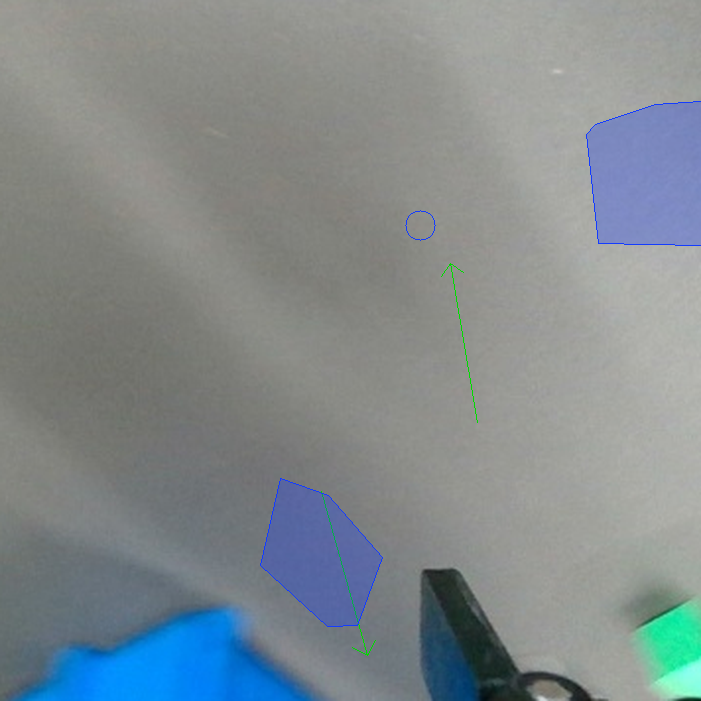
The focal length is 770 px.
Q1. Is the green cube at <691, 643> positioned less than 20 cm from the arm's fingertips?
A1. no

